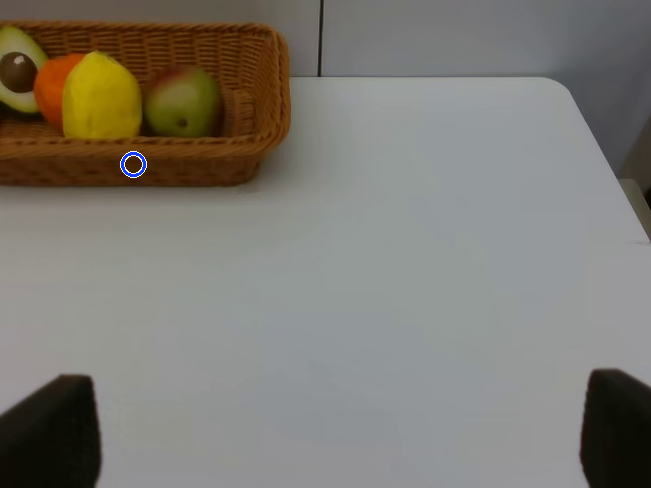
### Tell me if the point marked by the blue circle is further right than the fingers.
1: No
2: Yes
1

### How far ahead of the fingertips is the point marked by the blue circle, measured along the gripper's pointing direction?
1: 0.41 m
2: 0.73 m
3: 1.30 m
1

